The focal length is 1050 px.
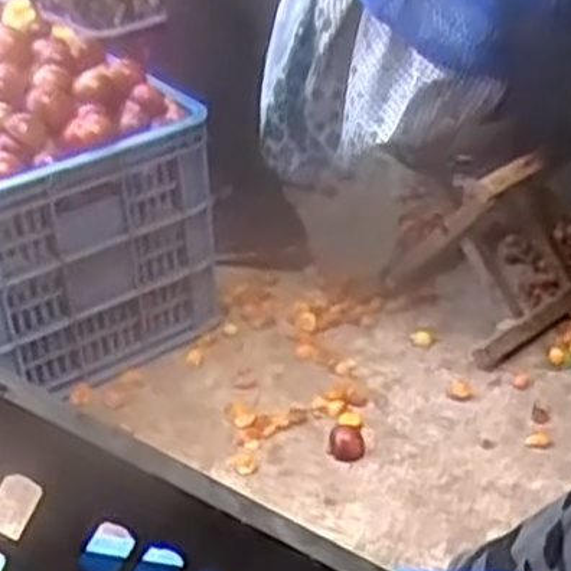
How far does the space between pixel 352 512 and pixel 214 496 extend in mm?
749

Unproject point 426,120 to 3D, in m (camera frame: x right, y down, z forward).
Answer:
(0.175, -0.202, 1.330)

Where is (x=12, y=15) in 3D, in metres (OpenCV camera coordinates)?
(-0.357, -0.349, 1.449)

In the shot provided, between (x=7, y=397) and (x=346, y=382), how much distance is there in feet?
3.137

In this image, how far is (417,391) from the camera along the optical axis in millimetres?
1362

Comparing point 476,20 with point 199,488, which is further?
point 476,20

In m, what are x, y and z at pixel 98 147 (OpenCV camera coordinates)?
(-0.216, -0.156, 1.255)

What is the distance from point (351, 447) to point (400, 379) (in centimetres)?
16.7

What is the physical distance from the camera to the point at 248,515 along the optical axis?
18.02 inches

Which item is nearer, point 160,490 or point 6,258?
point 160,490

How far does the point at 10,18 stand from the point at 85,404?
20.27 inches

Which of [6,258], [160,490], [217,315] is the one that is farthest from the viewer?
[217,315]

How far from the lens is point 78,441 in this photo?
44.5 centimetres

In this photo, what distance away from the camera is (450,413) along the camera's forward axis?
4.331ft

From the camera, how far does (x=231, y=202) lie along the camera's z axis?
67.59 inches

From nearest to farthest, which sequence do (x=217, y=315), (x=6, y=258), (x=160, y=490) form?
(x=160, y=490)
(x=6, y=258)
(x=217, y=315)

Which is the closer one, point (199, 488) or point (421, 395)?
point (199, 488)

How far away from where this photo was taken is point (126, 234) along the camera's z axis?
1325 mm

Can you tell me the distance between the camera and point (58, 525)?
476 millimetres

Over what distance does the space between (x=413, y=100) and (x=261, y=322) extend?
1.281 feet

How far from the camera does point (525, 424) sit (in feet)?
4.323

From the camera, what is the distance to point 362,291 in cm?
159.6

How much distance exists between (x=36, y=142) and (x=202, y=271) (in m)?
0.308
